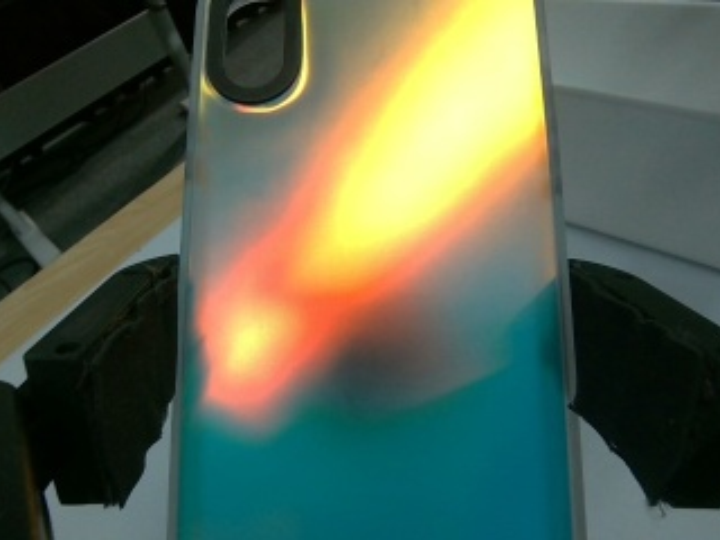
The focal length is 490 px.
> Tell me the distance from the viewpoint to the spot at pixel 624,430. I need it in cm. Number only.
8.2
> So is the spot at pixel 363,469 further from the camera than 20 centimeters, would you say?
nope
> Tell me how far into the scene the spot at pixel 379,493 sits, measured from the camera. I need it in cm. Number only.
7.8
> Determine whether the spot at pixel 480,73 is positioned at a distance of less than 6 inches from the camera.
yep
